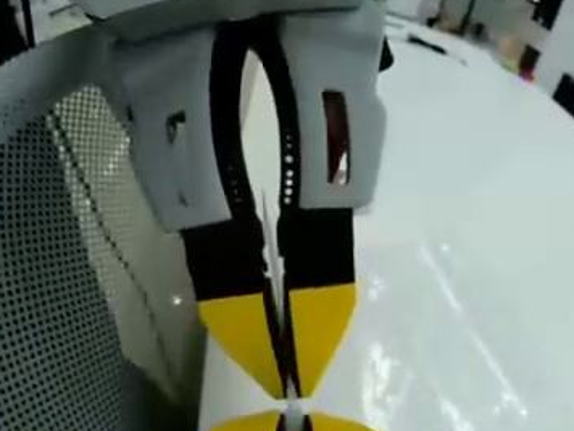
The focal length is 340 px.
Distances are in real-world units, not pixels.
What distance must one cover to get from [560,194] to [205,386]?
56.5cm

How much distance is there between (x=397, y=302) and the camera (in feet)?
0.746

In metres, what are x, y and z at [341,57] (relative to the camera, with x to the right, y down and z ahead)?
(0.014, -0.043, 0.085)

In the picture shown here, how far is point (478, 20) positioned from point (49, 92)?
5973 millimetres

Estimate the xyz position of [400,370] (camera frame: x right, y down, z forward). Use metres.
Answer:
(0.072, 0.096, 0.190)

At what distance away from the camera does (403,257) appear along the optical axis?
26.1 cm

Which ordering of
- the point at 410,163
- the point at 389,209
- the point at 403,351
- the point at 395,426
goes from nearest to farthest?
the point at 395,426
the point at 403,351
the point at 389,209
the point at 410,163

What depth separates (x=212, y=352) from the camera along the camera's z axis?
0.181 metres

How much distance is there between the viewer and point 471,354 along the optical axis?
0.203 meters

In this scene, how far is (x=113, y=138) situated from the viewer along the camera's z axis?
18.3cm

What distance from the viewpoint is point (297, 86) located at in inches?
3.48

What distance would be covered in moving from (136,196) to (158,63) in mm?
136

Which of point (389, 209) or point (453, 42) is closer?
point (389, 209)

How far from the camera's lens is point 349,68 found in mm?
86

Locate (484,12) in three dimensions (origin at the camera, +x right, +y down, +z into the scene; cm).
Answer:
(304.3, -328.8, 399.8)

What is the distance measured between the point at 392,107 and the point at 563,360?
40.8cm

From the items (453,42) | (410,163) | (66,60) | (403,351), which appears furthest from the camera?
(453,42)

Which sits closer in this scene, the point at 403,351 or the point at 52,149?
the point at 52,149

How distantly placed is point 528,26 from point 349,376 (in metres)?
5.280

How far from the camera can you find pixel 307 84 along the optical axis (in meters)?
0.088

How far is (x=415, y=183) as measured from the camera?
34.1cm

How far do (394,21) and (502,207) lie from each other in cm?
117.7

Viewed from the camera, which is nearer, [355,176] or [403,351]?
[355,176]
